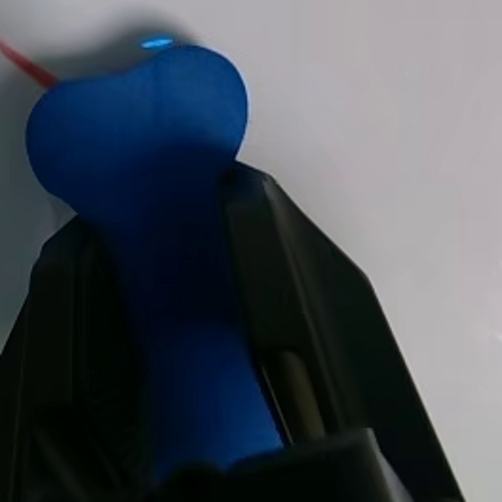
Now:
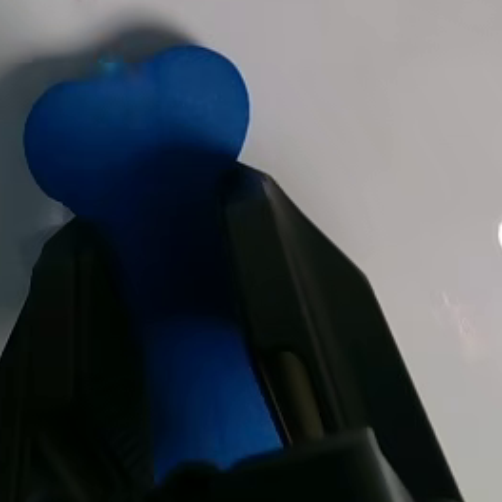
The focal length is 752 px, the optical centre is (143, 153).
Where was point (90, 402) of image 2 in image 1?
on the gripper
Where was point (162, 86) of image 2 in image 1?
moved
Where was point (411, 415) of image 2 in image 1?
on the gripper
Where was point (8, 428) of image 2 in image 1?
on the gripper
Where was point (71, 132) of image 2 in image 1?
moved
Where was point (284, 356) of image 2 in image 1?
on the gripper
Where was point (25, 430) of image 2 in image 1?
on the gripper
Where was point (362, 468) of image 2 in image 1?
on the gripper
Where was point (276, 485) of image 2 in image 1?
on the gripper
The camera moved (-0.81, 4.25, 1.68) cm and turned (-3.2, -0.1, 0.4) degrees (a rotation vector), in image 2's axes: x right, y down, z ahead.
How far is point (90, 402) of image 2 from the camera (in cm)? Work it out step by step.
In image 1: it moves with the camera, so can't triangulate
Depth by eye ≈ 9.4 cm
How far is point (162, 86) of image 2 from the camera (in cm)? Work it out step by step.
In image 1: it moved, so can't triangulate
Depth by eye ≈ 13.5 cm
